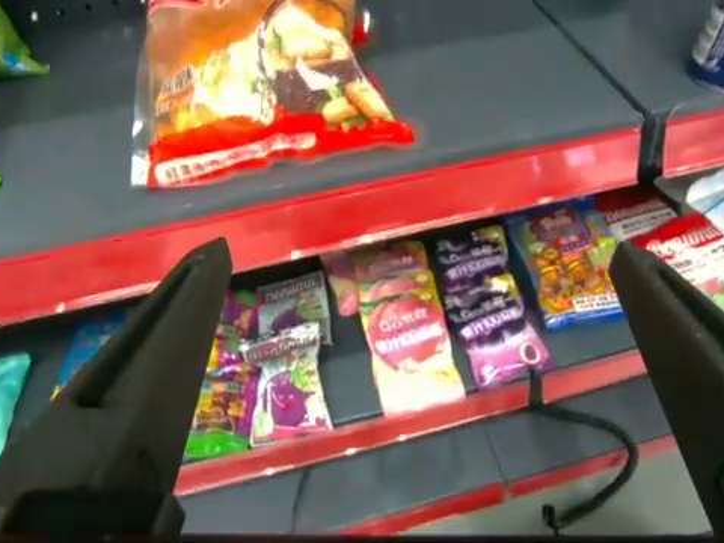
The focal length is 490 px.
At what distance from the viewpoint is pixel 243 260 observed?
0.326 meters

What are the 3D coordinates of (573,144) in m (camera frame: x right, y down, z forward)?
(0.142, -0.085, 0.330)

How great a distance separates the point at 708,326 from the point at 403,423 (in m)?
0.592

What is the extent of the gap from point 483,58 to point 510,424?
31.67 inches

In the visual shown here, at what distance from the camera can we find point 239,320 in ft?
2.454

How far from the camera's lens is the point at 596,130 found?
0.331m

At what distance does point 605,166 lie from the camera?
33.7cm

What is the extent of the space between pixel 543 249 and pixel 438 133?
460 mm

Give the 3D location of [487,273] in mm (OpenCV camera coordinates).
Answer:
(189, 4, 745)

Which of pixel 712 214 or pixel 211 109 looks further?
pixel 712 214

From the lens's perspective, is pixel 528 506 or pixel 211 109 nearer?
pixel 211 109

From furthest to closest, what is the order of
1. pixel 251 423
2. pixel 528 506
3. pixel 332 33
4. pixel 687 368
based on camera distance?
pixel 528 506, pixel 251 423, pixel 332 33, pixel 687 368

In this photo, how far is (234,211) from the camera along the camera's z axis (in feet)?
1.035

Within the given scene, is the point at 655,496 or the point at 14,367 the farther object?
the point at 655,496

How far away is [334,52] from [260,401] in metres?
0.479

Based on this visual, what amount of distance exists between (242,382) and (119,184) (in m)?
0.403

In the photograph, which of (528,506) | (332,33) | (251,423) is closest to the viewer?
(332,33)

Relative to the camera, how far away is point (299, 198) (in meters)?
0.318

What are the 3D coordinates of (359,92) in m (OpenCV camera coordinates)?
(-0.001, -0.112, 0.316)

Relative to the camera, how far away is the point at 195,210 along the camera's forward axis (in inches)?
12.46

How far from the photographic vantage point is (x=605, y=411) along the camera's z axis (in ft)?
3.312

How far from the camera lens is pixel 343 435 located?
25.53 inches

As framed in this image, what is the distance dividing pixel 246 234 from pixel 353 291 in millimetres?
444
